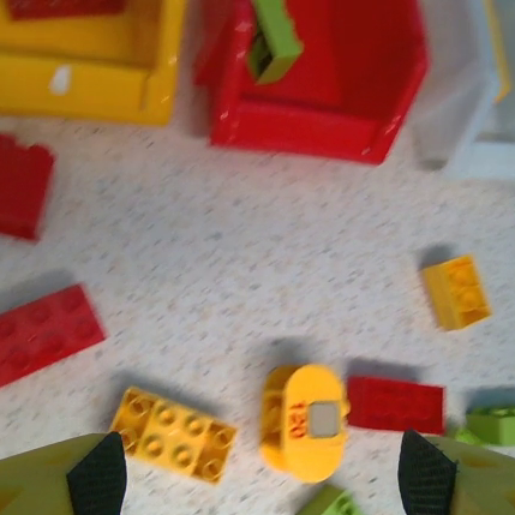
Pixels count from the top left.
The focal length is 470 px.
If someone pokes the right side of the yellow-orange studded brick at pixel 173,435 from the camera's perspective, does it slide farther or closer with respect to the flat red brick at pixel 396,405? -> farther
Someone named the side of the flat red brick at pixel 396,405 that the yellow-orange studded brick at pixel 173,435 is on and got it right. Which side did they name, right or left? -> left
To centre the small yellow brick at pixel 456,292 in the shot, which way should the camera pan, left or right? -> right
